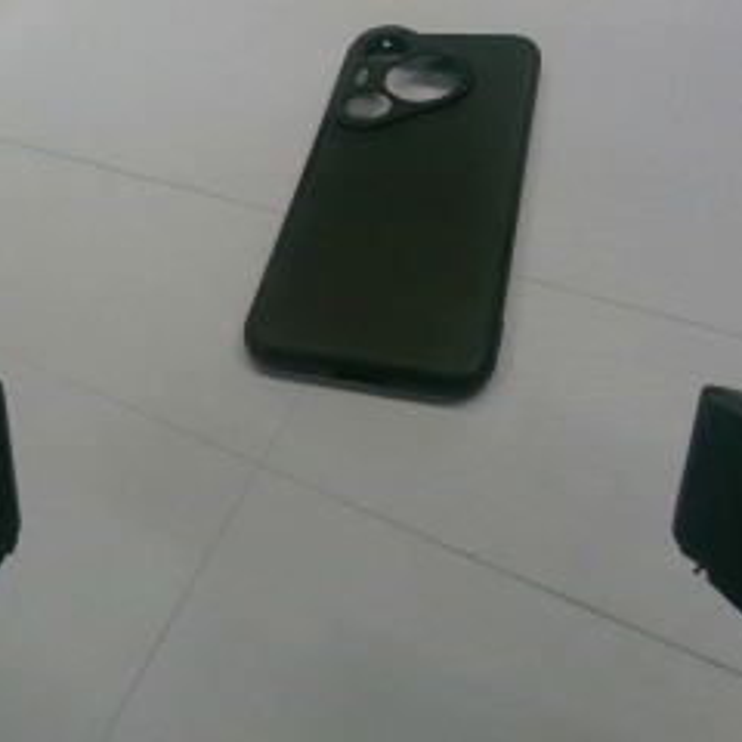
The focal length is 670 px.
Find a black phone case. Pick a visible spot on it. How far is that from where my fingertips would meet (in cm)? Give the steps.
Where the fingertips would meet: at (333, 409), depth ≈ 11.2 cm
Black phone case: at (378, 301), depth ≈ 21.2 cm
Forward = object depth - fingertip depth = 21.2 - 11.2 = 10.0 cm
Right of the fingertips ≈ 2.2 cm
Down from the fingertips ≈ -2.8 cm
Distance = sqrt(forward^2 + right^2 + down^2) = sqrt(10.0^2 + 2.2^2 + (-2.8)^2) = 10.6 cm
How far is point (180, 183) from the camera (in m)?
0.271
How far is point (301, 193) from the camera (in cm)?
24.2
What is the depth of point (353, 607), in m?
0.173
